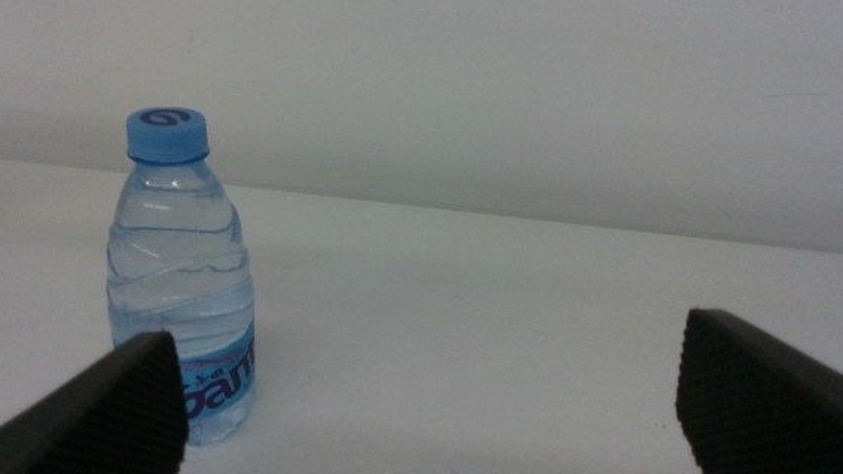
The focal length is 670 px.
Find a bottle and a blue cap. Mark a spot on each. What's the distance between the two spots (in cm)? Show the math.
Bottle: at (180, 293), depth ~ 29.2 cm
Blue cap: at (167, 138), depth ~ 26.9 cm
Difference in the image plane ~ 6.5 cm
Depth difference = 29.2 - 26.9 = 2.3 cm
Straight-line distance = sqrt(difference in the image plane**2 + depth difference**2) = sqrt(6.5**2 + 2.3**2) = 6.9 cm
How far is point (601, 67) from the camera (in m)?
0.581
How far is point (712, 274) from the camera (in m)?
0.540
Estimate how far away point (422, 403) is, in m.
0.375
